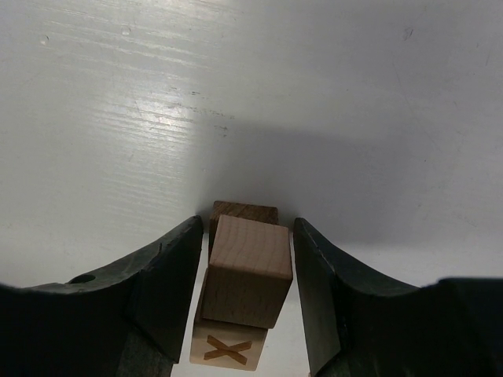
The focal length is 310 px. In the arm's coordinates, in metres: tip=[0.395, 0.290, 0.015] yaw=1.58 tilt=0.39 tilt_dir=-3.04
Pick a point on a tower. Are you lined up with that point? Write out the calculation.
Tower: at (228, 349)
Spot straight below the gripper: (246, 225)
Error right in the image ~ -0.005 m
Error up in the image ~ -0.032 m
Image right, in the arm's axes = (cos(yaw), sin(yaw)) = (cos(1.58), sin(1.58)) = (-0.009, 1.000)
Image up, in the arm's axes = (-sin(yaw), cos(yaw)) = (-1.000, -0.009)
Move = error right * image right + error up * image up = -0.005 * (-0.009, 1.000) + (-0.032) * (-1.000, -0.009) = (0.032, -0.005) m
Goal = tip + move = (0.395, 0.290) + (0.032, -0.005) = (0.427, 0.285) m
Distance to move = sqrt(0.032**2 + (-0.005)**2) = 0.032 m
Lined up (within 0.02 m)? 0.032 >= 0.02, so no
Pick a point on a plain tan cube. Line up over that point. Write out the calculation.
Plain tan cube: at (247, 271)
Spot straight below the gripper: (246, 225)
Error right in the image ~ 0.004 m
Error up in the image ~ 0.010 m (measured in the arm's xy plane; from this camera angle, the point appears below the landing spot)
Image right, in the arm's axes = (cos(yaw), sin(yaw)) = (cos(1.58), sin(1.58)) = (-0.009, 1.000)
Image up, in the arm's axes = (-sin(yaw), cos(yaw)) = (-1.000, -0.009)
Move = error right * image right + error up * image up = 0.004 * (-0.009, 1.000) + 0.010 * (-1.000, -0.009) = (-0.010, 0.004) m
Goal = tip + move = (0.395, 0.290) + (-0.010, 0.004) = (0.385, 0.294) m
Distance to move = sqrt((-0.010)**2 + 0.004**2) = 0.011 m
Lined up before the move (within 0.02 m)? 0.011 < 0.02, so yes
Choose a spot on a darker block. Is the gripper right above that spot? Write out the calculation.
Darker block: at (244, 211)
Spot straight below the gripper: (246, 225)
Error right in the image ~ -0.001 m
Error up in the image ~ 0.010 m
Image right, in the arm's axes = (cos(yaw), sin(yaw)) = (cos(1.58), sin(1.58)) = (-0.009, 1.000)
Image up, in the arm's axes = (-sin(yaw), cos(yaw)) = (-1.000, -0.009)
Move = error right * image right + error up * image up = -0.001 * (-0.009, 1.000) + 0.010 * (-1.000, -0.009) = (-0.010, -0.001) m
Goal = tip + move = (0.395, 0.290) + (-0.010, -0.001) = (0.385, 0.289) m
Distance to move = sqrt((-0.010)**2 + (-0.001)**2) = 0.010 m
Lined up (within 0.02 m)? 0.010 < 0.02, so yes
